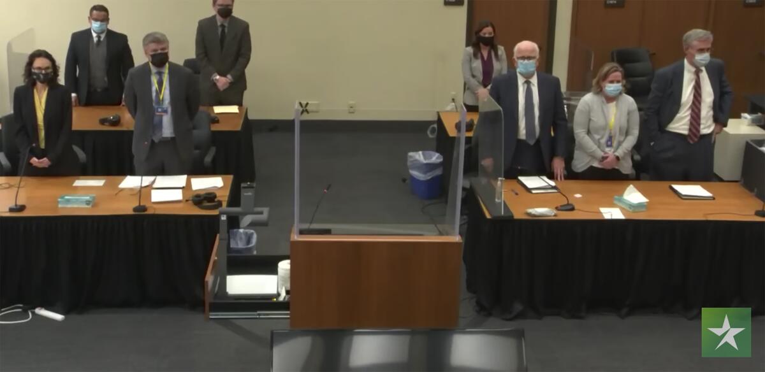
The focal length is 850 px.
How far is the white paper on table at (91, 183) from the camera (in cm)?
510.5
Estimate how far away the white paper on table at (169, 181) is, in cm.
507.0
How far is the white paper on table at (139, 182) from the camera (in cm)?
511.3
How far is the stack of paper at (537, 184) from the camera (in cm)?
509.8
